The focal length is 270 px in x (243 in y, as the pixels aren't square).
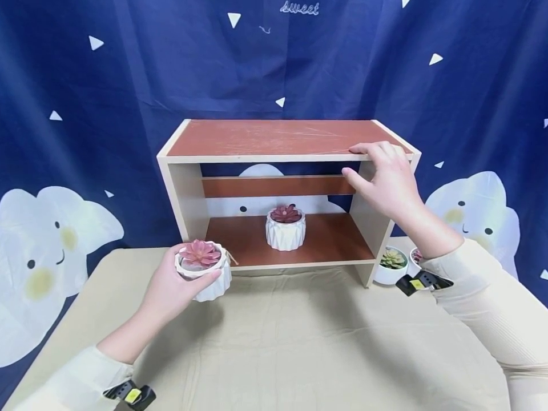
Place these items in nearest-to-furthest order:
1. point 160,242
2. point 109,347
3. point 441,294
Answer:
point 441,294, point 109,347, point 160,242

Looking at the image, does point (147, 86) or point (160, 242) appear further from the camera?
point (160, 242)

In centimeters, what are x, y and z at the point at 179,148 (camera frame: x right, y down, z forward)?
(-14.5, -9.8, 42.3)

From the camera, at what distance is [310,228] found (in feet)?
2.270

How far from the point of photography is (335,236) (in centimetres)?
65.1

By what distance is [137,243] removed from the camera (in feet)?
2.503

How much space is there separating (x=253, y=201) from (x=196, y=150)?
0.326m

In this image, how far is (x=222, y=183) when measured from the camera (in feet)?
2.138

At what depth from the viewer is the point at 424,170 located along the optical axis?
672 mm

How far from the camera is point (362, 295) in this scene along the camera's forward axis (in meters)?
0.633

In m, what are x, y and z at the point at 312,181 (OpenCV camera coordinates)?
(0.094, -0.063, 0.642)

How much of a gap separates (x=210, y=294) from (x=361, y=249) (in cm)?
34.4

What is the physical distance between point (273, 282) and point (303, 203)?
0.240 meters

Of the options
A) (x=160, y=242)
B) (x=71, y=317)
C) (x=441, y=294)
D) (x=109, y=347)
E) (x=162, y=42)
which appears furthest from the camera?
(x=160, y=242)

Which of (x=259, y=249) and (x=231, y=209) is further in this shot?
(x=231, y=209)

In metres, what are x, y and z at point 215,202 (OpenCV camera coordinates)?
(-0.156, -0.009, 0.735)

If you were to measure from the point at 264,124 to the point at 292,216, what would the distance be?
220 millimetres

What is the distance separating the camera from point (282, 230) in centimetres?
57.2

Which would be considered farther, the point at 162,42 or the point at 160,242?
the point at 160,242

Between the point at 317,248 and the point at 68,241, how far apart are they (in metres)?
0.575

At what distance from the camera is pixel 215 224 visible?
0.696 meters

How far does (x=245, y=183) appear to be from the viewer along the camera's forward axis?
0.651m

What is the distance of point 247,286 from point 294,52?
0.578m
